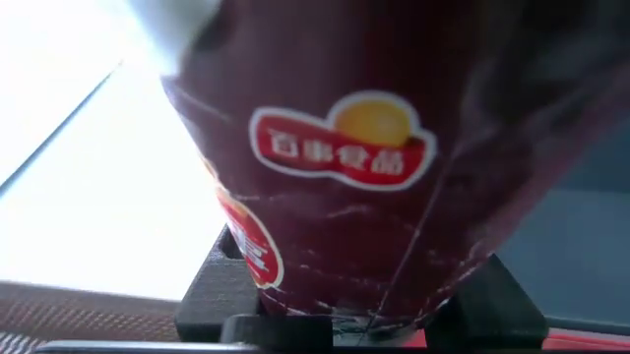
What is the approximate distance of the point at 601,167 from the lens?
0.339 m

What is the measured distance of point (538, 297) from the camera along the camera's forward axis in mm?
253

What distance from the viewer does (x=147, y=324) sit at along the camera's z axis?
311 millimetres

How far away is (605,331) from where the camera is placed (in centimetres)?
23.9
